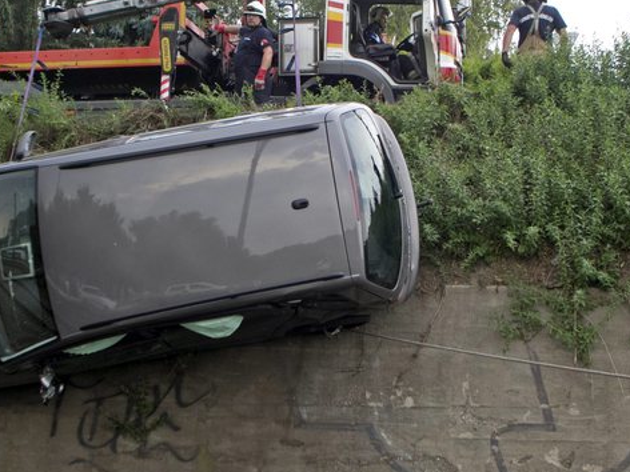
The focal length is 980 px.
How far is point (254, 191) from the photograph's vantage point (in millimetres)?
6434

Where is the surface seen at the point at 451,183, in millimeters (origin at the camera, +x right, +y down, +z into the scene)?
(1156, -446, 8227)

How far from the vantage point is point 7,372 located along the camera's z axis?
746 cm

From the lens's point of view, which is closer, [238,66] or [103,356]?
[103,356]

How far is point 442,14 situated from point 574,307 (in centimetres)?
596

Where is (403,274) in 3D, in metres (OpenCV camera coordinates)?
(0.63, 0.27, 6.89)

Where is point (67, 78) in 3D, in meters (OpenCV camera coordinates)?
(-3.24, -2.07, 12.81)

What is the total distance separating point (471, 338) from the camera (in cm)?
771

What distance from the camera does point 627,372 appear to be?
7.39 metres

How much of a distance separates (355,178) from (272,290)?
0.90m

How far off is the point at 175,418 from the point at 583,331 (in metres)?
3.32

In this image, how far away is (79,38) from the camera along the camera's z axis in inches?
940

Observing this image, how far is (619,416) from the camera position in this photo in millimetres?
7270

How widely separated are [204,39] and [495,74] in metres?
4.10

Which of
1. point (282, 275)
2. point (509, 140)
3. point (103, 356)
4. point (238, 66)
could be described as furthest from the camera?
point (238, 66)

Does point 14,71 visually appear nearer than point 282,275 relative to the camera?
No

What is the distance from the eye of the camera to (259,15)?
39.4 feet

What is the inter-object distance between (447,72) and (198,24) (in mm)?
3744

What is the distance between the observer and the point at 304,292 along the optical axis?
6.23 metres

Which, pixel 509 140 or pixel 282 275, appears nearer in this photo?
pixel 282 275

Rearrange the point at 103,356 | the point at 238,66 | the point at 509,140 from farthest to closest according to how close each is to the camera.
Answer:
1. the point at 238,66
2. the point at 509,140
3. the point at 103,356

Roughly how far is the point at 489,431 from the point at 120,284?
2.99 m

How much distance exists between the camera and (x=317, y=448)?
766cm
